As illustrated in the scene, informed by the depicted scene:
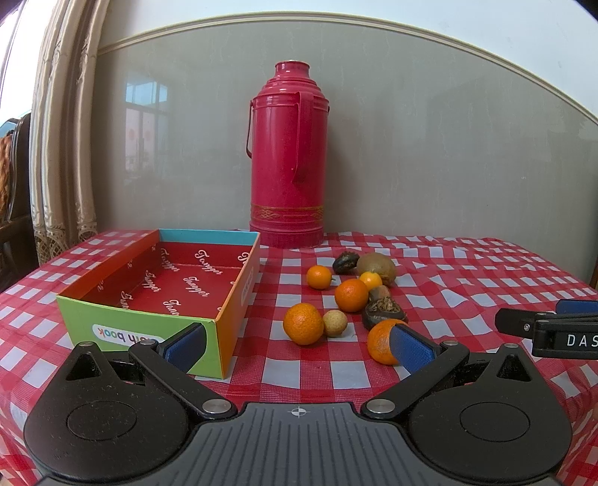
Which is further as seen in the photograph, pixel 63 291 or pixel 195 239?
pixel 195 239

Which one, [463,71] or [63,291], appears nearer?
[63,291]

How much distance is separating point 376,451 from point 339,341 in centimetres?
22.0

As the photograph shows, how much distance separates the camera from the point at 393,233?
2.167ft

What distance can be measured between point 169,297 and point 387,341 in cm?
25.4

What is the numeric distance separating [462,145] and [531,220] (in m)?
0.36

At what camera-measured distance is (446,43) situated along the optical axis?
1.620 feet

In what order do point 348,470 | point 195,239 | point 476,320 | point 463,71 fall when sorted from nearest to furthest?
point 348,470, point 476,320, point 195,239, point 463,71

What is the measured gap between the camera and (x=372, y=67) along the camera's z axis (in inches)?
20.96

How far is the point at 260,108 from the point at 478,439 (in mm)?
524

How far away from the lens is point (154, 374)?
7.1 centimetres

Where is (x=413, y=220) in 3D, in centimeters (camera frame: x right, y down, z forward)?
(28.5, -9.4, 64.9)

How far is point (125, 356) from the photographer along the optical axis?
0.272 feet

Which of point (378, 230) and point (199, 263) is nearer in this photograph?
point (199, 263)

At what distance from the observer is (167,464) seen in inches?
1.52

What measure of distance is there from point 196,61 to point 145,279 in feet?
1.77

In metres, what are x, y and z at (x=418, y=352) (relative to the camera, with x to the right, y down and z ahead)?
(0.050, 0.039, 0.105)

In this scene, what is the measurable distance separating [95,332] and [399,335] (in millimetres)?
233

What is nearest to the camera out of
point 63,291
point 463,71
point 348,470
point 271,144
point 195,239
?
point 348,470

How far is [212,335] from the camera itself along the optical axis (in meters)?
0.18

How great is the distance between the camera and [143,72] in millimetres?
521

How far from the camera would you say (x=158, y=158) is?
599mm

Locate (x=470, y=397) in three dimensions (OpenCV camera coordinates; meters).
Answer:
(0.045, 0.037, 0.057)
